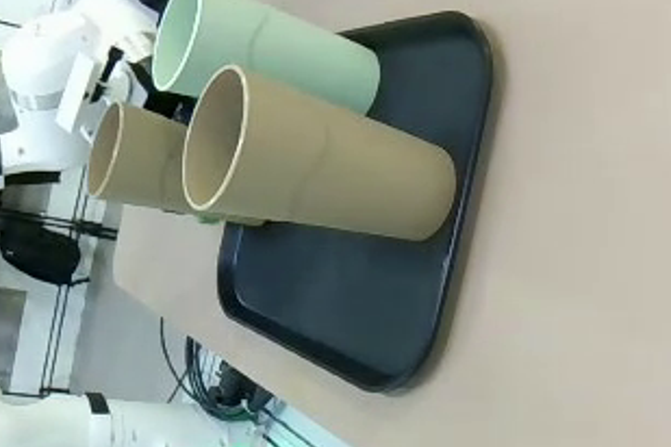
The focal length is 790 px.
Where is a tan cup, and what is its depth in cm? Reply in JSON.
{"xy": [272, 152], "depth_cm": 42.2}
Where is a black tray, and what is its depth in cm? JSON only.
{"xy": [355, 302], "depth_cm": 57.9}
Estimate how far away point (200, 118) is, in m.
0.484
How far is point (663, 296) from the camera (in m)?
0.343
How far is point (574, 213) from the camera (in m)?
0.401
